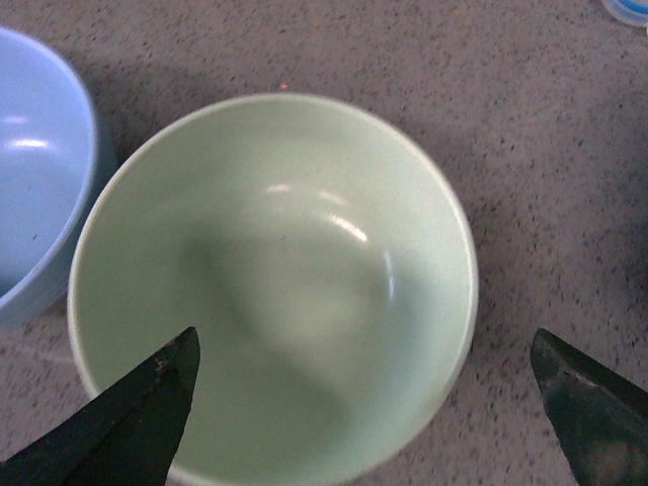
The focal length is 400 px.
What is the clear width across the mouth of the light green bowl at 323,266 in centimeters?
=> About 12 cm.
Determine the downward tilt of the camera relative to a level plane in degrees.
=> About 73 deg.
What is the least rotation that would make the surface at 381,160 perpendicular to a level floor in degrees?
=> About 18 deg.
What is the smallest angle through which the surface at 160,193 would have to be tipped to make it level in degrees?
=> About 75 deg.
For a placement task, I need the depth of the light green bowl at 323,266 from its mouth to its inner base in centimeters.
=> About 6 cm.
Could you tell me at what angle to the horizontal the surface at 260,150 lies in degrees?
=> About 73 deg.
